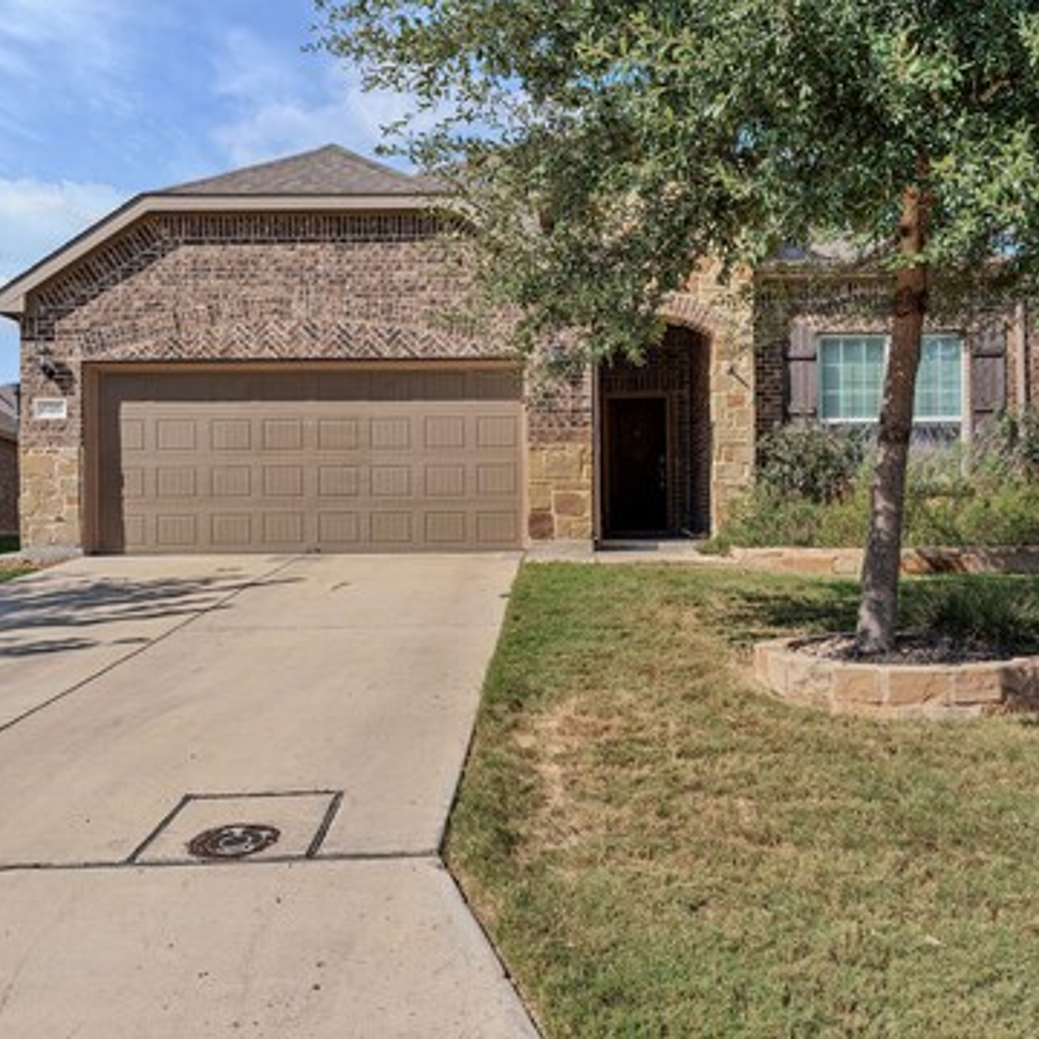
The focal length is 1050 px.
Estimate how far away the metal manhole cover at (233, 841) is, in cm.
434.4
